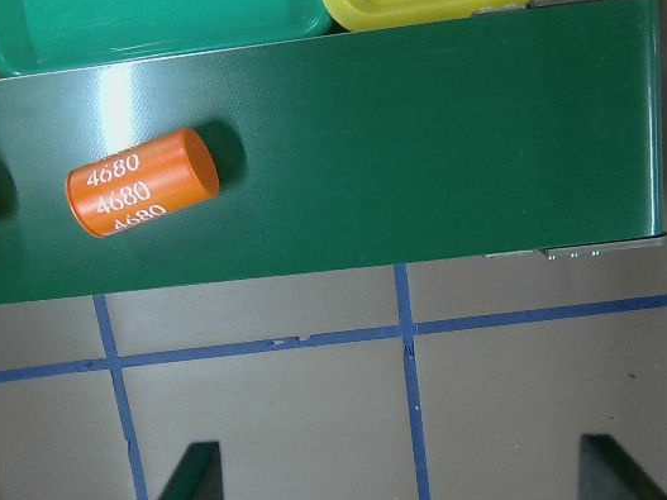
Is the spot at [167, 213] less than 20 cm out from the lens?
no
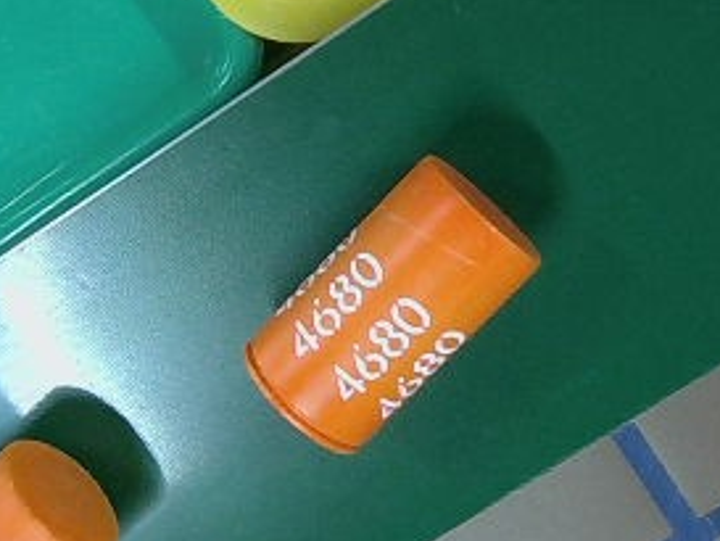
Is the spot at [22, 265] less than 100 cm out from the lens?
yes
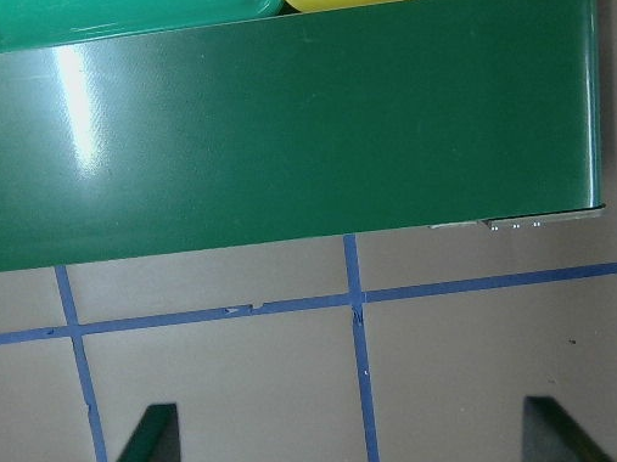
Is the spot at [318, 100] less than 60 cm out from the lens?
yes
